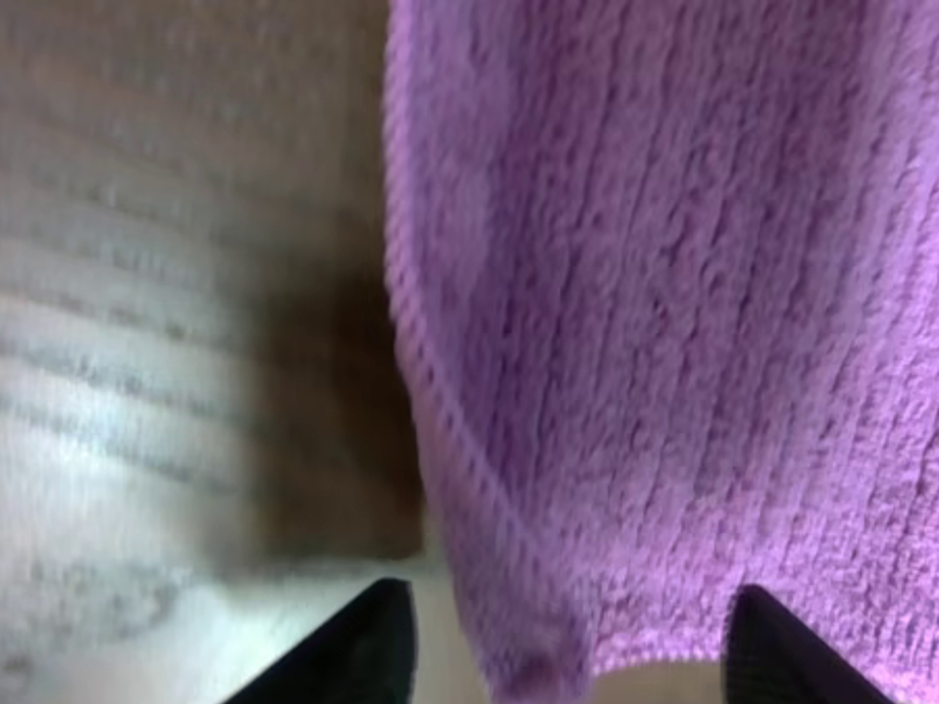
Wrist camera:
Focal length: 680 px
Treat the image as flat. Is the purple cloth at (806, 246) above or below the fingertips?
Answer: above
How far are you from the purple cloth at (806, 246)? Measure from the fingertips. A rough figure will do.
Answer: 7 cm
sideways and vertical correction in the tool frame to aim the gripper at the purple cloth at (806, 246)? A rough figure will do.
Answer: right by 4 cm, up by 4 cm
